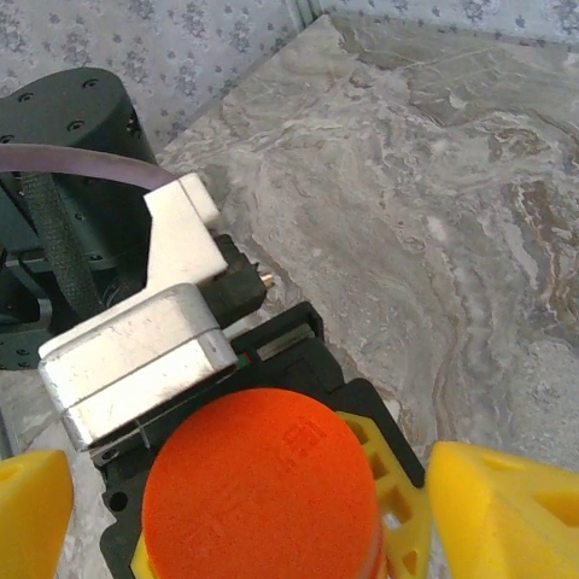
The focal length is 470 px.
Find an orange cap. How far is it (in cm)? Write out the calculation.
Location: (259, 487)
Edge pixels: (147, 483), (373, 483)
Span in pixels = 373 - 147 = 226 px
True span ≈ 4.6 cm
Distance = focal length × true span / span in pixels = 470 × 4.6 / 226 = 9.6 cm
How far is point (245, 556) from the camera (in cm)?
8.6
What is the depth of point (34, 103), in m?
0.175
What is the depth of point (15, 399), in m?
0.537
